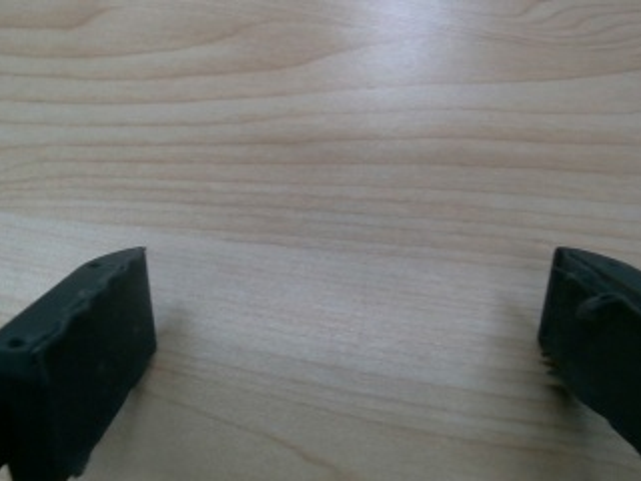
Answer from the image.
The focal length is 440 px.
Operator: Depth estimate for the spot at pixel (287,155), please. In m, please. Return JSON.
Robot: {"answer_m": 0.122}
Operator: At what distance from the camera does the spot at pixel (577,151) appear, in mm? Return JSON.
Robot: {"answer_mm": 124}
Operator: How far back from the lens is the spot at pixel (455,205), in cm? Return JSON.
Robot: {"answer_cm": 11.5}
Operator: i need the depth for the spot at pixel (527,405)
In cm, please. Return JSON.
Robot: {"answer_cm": 9.2}
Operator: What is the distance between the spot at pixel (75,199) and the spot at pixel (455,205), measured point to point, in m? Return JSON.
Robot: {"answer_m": 0.101}
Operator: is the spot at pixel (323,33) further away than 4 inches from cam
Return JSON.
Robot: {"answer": true}
